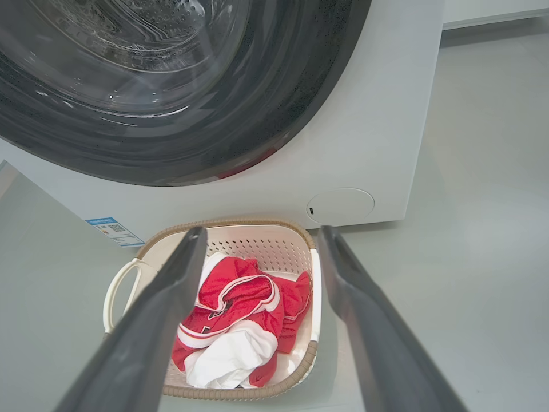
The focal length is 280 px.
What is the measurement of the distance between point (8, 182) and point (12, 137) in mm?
941

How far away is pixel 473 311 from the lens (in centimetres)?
41.5

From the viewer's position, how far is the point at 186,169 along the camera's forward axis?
38.7 cm

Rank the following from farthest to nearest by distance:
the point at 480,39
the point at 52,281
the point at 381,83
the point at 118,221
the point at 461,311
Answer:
the point at 480,39 → the point at 52,281 → the point at 118,221 → the point at 461,311 → the point at 381,83

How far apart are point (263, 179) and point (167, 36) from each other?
0.21 metres

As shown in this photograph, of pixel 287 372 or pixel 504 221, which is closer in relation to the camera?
pixel 287 372

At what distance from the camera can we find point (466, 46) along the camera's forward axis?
2.858 feet

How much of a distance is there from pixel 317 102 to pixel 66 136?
1.056 ft

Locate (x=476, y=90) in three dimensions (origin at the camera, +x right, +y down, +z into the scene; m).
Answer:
(0.517, -0.297, 0.737)

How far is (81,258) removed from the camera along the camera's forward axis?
727mm

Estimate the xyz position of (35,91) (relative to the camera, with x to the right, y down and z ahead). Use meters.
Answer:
(-0.288, -0.138, 0.340)

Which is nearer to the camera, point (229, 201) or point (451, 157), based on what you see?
point (229, 201)

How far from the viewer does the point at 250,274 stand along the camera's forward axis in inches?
17.95

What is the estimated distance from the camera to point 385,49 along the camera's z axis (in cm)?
29.2

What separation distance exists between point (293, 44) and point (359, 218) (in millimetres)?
315

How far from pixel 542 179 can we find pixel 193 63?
64.2 cm

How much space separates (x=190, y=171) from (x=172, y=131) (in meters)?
0.06

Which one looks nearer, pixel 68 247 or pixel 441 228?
pixel 441 228

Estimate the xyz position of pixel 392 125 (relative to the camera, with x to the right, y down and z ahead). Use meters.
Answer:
(0.147, -0.099, 0.359)

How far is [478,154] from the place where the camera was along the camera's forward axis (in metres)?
0.60

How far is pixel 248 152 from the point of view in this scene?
365 millimetres

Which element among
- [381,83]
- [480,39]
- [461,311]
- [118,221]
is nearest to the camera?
[381,83]

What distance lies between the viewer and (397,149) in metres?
0.39
